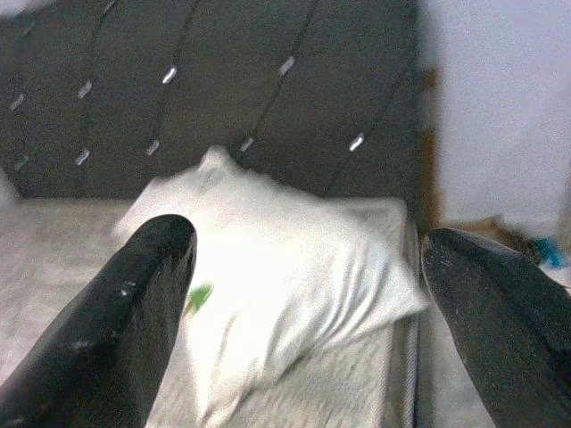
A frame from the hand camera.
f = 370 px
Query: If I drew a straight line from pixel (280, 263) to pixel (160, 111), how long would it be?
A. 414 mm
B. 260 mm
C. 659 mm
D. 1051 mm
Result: C
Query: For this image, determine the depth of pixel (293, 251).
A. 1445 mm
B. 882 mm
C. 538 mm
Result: C
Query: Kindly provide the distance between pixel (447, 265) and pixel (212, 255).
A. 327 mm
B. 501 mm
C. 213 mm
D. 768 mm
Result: B
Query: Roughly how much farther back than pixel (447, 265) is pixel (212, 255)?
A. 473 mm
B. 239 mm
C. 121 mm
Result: A
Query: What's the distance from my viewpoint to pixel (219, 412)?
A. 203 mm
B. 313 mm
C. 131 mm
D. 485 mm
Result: D
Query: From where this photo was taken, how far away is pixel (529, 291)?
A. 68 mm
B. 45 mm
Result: A
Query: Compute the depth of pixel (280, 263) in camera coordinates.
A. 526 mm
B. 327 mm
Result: A
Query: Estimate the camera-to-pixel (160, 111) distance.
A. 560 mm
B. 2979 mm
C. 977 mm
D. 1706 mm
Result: C
